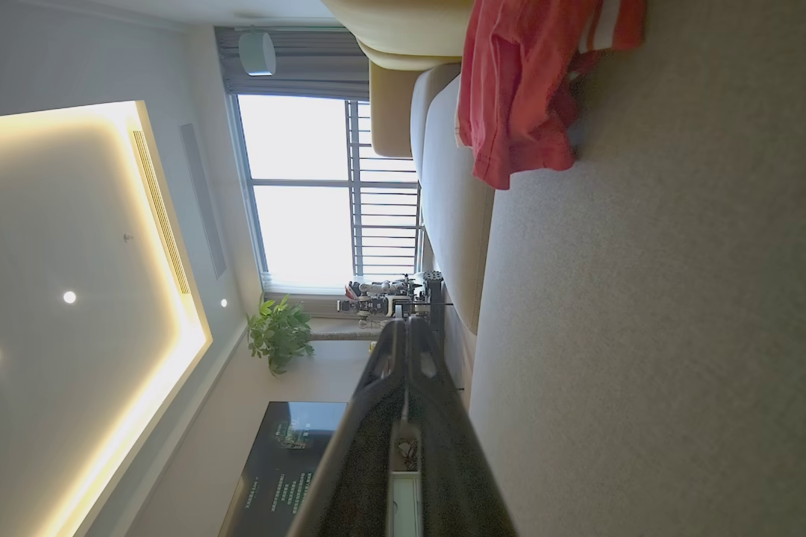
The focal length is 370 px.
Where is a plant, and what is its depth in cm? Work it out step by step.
Position in the image: (280, 331)
Edge pixels: (276, 301), (283, 372)
Apparent size = sqrt((283 - 276)^2 + (372 - 301)^2) = 71 px
True size: about 76.7 cm
Distance = focal length * true size / apparent size = 370 * 76.7 / 71 = 399.7 cm
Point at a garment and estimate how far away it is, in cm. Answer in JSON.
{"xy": [520, 90], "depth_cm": 19.3}
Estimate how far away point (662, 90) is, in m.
0.156
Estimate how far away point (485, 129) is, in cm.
22.8
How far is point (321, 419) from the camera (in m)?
3.253
